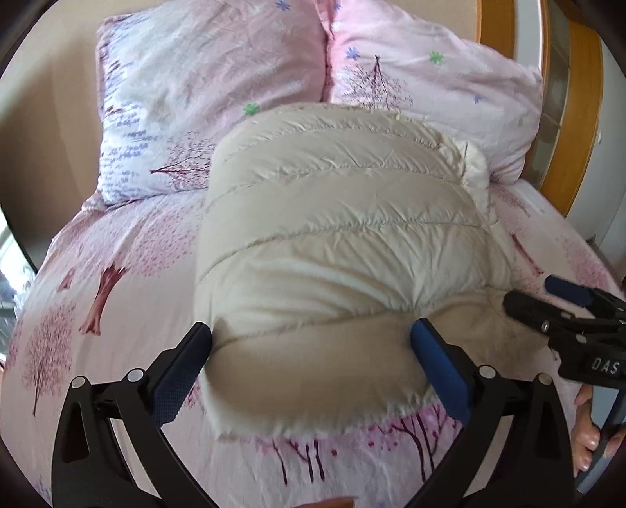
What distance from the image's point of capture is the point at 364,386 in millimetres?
87

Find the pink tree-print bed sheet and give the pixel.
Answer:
[117, 274]

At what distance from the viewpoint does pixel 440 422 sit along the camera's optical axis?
0.377ft

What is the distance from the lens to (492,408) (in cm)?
4.4

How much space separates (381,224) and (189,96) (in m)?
0.309

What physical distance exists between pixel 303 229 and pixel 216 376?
7.9 cm

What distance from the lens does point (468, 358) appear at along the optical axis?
0.069 metres

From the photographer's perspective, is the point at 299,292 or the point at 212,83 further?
the point at 212,83

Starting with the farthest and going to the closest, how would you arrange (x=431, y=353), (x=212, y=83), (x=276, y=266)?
1. (x=212, y=83)
2. (x=276, y=266)
3. (x=431, y=353)

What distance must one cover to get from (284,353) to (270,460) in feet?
0.255

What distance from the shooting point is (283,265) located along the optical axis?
105 millimetres

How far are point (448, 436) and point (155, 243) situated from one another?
1.017 feet

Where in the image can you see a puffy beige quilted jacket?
[344,219]

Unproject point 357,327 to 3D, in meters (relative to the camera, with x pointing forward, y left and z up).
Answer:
(0.098, -0.020, -0.029)

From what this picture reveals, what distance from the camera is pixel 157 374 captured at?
64 millimetres

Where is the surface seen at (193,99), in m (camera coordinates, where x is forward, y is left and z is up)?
(0.245, 0.158, 0.216)

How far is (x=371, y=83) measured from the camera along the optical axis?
0.939ft

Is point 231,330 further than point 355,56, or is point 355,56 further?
point 355,56

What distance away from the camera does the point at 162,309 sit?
162mm
